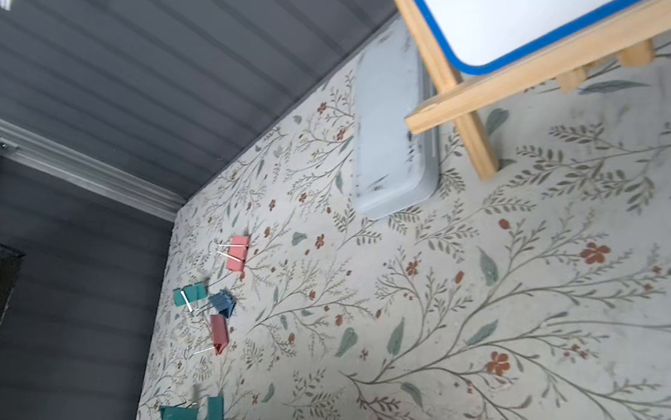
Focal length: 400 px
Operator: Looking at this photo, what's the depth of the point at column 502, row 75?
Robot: 25.6 centimetres.
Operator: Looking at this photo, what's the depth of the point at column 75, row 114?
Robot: 70.0 centimetres.
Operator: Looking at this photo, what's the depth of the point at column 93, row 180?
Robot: 81.1 centimetres.
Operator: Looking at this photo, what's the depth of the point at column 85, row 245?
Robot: 77.7 centimetres.
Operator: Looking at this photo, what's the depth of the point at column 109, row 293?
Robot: 77.4 centimetres.
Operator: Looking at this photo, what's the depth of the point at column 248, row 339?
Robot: 52.3 centimetres.
